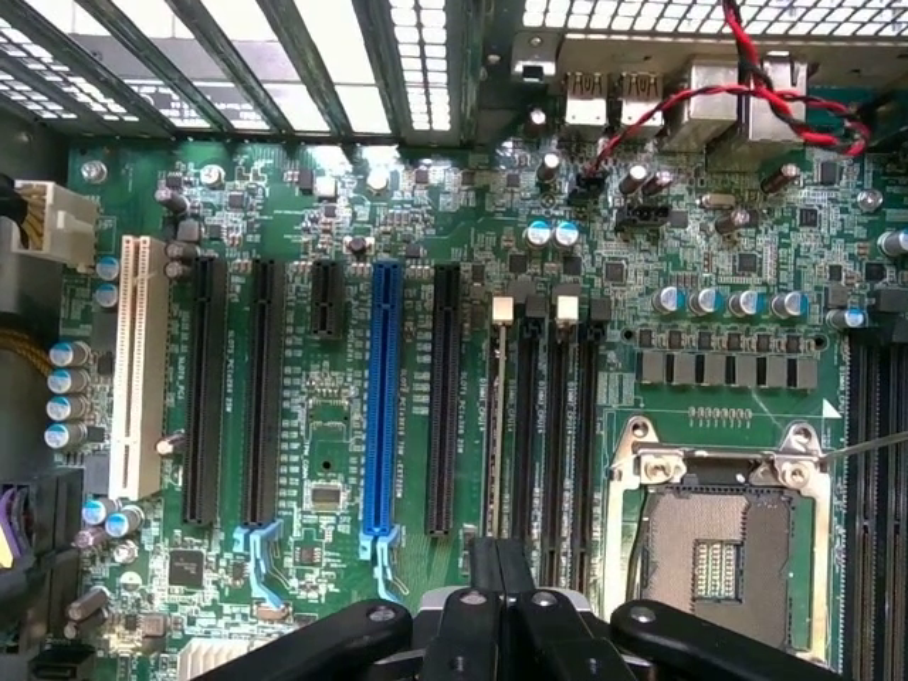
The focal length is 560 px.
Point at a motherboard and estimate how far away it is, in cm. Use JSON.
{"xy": [366, 358], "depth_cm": 19.5}
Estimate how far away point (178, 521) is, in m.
0.194
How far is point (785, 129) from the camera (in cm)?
16.6
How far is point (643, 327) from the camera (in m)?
0.194
